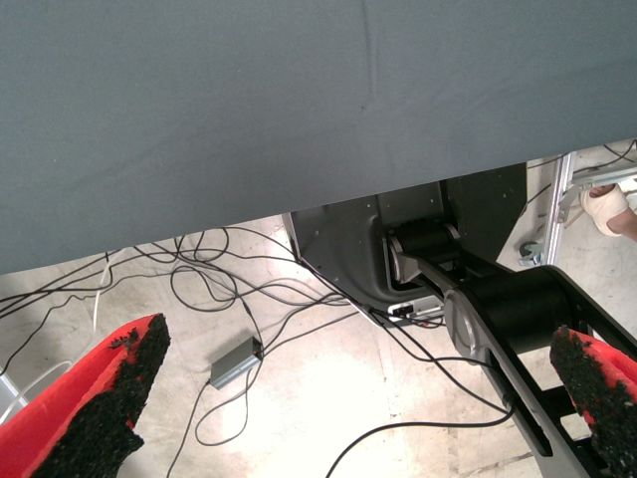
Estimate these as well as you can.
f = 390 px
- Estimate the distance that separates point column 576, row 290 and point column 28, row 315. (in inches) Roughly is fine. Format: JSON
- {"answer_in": 57}
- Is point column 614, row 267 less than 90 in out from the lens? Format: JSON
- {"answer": true}
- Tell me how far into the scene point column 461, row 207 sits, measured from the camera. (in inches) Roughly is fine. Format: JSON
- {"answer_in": 38}
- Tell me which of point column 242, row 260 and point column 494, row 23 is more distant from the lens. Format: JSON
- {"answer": "point column 242, row 260"}
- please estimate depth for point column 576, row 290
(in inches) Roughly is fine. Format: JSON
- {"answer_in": 22}
